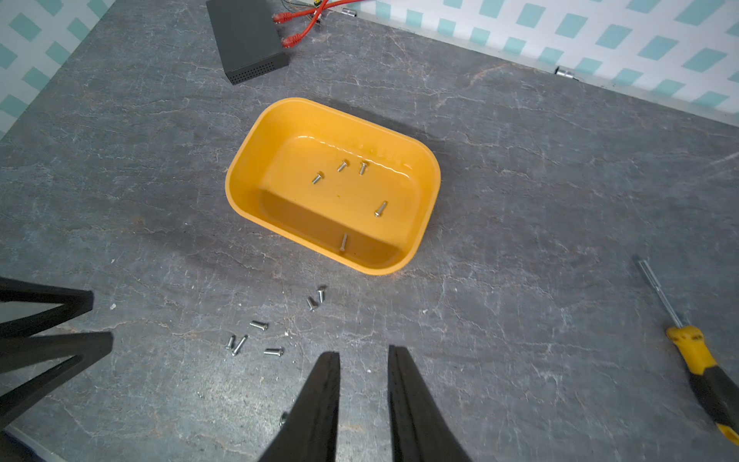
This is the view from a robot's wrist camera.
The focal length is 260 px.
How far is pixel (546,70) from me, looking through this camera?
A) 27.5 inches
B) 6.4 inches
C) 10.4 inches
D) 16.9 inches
D)
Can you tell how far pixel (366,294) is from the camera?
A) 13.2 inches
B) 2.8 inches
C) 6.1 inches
A)
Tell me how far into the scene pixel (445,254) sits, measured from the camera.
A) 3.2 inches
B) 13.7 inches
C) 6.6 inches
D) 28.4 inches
B)
